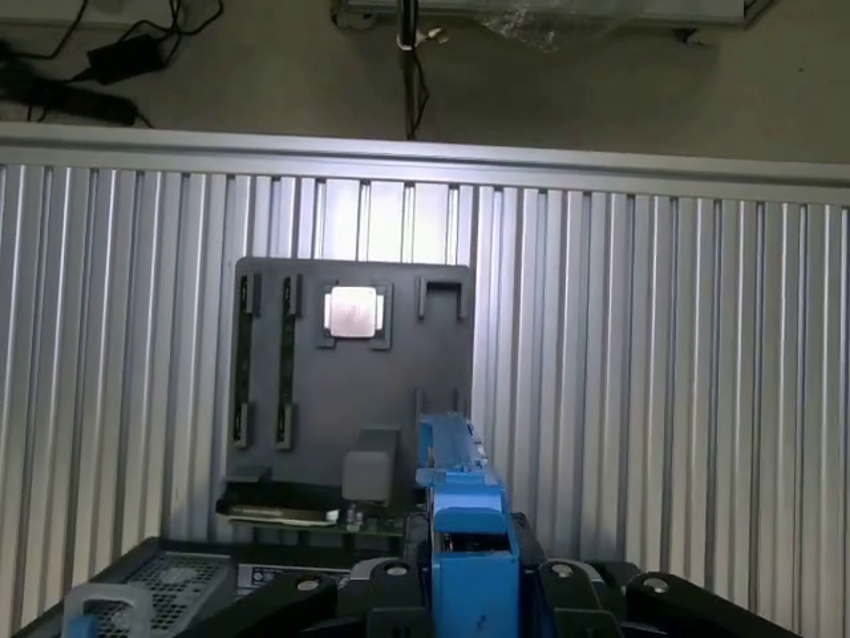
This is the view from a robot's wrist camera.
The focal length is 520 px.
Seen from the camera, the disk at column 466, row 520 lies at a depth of 4.5 inches.
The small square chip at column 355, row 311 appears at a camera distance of 17.1 inches.
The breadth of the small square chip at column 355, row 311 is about 1.9 inches.
